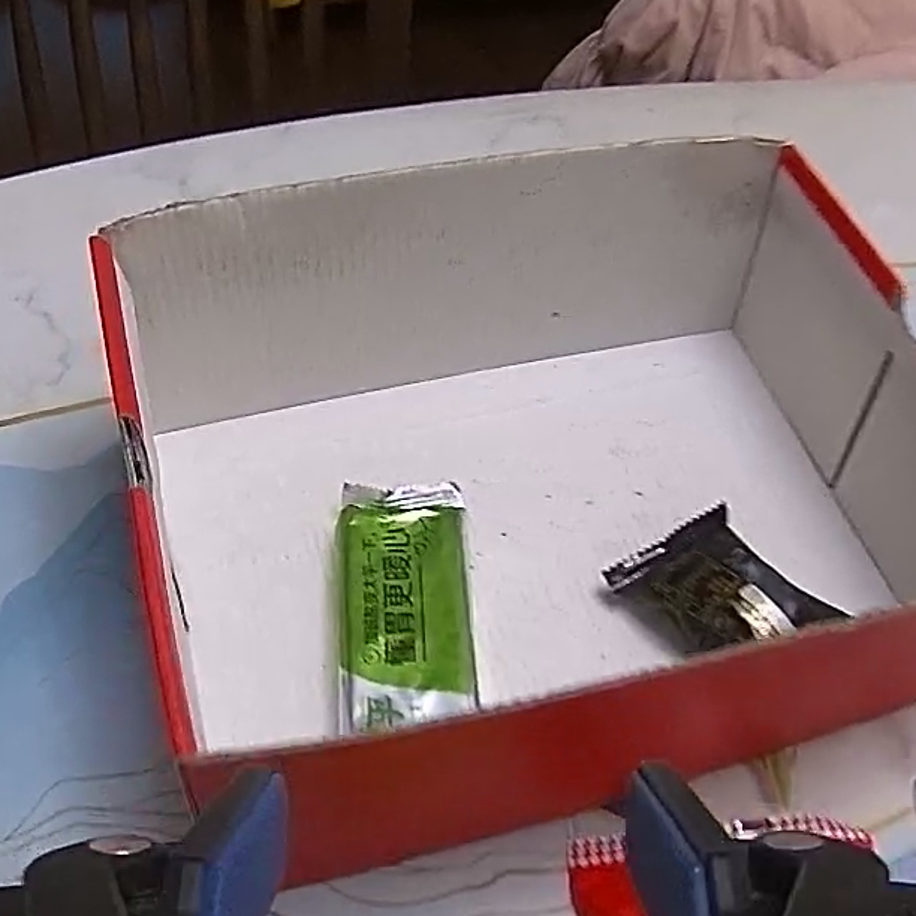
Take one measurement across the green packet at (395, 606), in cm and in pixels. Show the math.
Actual size ~ 4.7 cm
Opposite edges: (336, 610), (470, 601)
Size in the image = sqrt((470 - 336)**2 + (610 - 601)**2) = 134 px
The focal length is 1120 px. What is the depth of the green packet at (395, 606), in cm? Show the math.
Depth = focal length * actual size / size in the image = 1120 * 4.7 / 134 = 39.3 cm
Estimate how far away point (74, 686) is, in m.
0.385
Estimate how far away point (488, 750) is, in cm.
29.1
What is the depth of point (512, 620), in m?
0.414
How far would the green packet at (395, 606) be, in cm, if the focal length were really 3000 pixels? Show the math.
Depth = focal length * actual size / size in the image = 3000 * 4.7 / 134 = 105.2 cm
